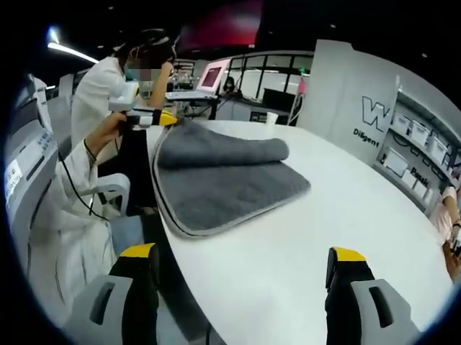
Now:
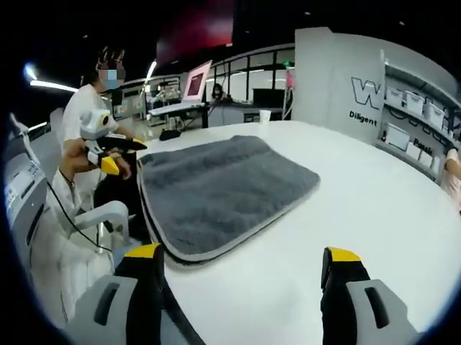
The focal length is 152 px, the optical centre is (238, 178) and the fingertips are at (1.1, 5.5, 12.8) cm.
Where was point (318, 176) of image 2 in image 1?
[308, 183]
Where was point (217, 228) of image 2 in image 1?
[218, 210]
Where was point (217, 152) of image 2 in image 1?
[223, 143]
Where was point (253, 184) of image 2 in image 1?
[252, 177]
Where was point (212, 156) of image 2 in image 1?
[220, 147]
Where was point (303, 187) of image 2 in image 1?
[294, 189]
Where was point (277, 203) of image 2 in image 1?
[270, 198]
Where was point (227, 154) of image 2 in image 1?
[232, 147]
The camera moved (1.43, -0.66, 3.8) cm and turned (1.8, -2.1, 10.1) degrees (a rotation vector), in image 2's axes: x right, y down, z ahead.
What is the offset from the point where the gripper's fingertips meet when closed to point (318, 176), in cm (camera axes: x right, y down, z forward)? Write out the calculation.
Match in image 1: (308, 183)
Lens distortion: small
Without the rotation = (308, 183) rotated by (-1.8, 2.1, -10.1) degrees = (315, 175)
Parallax in x = 315 - 318 = -3 px, too small to triangulate
Depth ≈ 31.3 cm
Right of the camera ≈ 18.2 cm
Down from the camera ≈ -0.4 cm
From the fingertips = (right, down, depth) - fingertips = (18.2, -0.4, 31.3) - (1.1, 5.5, 12.8) = (17.1, -5.9, 18.5) cm
Between the fingers? no
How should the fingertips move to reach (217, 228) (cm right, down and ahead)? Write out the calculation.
Match in image 1: (218, 210)
Lens distortion: too large to triangulate
Depth ≈ 18.9 cm
Right of the camera ≈ -2.8 cm
Down from the camera ≈ 6.6 cm
From the fingertips = (right, down, depth) - fingertips = (-2.8, 6.6, 18.9) - (1.1, 5.5, 12.8) = (-3.9, 1.1, 6.1) cm
Between the fingers? no
